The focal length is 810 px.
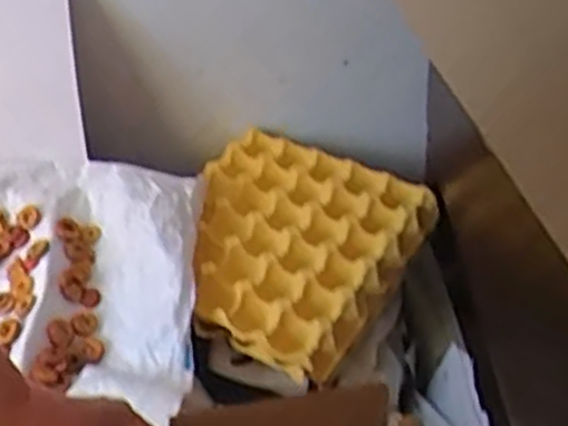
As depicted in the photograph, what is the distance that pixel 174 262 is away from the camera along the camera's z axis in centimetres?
83.7

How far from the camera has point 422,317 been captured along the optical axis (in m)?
1.025

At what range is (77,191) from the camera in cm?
92.4

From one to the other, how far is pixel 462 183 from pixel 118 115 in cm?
45.3

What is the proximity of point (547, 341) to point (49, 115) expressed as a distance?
1.913ft

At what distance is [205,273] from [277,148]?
8.07 inches

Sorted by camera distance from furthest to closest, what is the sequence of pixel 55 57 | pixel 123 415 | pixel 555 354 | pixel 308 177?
pixel 308 177 → pixel 55 57 → pixel 555 354 → pixel 123 415

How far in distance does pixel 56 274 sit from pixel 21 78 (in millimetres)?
230

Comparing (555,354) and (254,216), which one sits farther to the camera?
(254,216)

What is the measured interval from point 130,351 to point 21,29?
0.376 m

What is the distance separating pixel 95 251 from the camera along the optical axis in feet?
2.872

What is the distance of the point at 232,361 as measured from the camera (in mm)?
885

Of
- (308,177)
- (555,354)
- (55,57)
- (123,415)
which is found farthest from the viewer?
(308,177)

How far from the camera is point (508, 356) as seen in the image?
0.879 metres

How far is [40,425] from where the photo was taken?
17.21 inches

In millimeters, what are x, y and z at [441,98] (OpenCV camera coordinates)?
(181, -132, 943)

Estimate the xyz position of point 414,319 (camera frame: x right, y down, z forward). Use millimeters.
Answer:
(165, 135, 1036)

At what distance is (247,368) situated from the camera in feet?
2.874

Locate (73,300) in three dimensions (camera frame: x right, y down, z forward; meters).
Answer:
(-0.220, 0.091, 0.839)

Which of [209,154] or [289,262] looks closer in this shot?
[289,262]

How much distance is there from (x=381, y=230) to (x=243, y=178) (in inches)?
7.28

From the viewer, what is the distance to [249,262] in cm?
89.4
